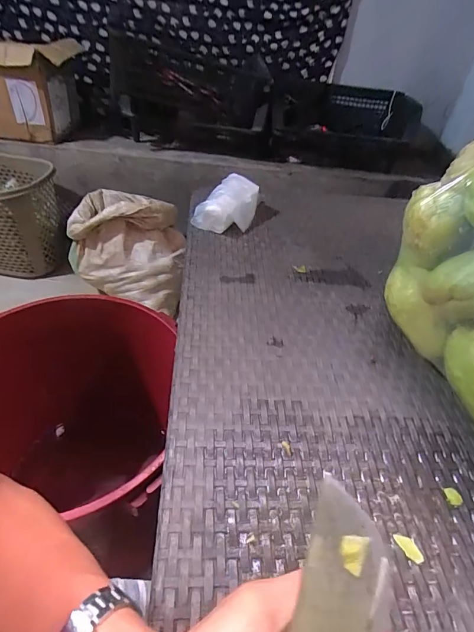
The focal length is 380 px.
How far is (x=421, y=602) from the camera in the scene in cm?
31.1

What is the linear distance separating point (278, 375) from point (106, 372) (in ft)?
1.50

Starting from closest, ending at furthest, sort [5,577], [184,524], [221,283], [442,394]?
[5,577], [184,524], [442,394], [221,283]

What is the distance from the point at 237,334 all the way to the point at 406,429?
23.0 centimetres

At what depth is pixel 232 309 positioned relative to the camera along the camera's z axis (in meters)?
0.54

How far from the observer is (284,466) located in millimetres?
385

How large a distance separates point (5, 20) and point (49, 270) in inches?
37.62

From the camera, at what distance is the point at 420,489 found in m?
0.38

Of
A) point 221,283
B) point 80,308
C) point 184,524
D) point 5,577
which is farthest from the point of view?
point 80,308

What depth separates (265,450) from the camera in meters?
0.39

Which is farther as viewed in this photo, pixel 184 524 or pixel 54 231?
pixel 54 231

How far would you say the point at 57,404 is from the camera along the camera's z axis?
0.80m

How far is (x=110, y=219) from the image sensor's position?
49.62 inches

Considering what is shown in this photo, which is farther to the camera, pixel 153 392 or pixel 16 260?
pixel 16 260

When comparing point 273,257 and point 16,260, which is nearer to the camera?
point 273,257

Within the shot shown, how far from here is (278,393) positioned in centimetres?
44.6

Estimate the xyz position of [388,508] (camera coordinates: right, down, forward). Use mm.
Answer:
(145, 185, 365)

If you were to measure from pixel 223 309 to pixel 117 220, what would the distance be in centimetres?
87.4

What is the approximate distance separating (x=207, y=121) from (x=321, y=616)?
1547 millimetres

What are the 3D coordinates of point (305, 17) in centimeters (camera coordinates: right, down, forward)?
(23.0, -100.5, 128.4)

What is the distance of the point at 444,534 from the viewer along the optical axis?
352 millimetres

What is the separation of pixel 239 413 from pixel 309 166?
4.437 feet

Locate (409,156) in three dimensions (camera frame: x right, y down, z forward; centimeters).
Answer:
(67.3, -62.2, 149.0)
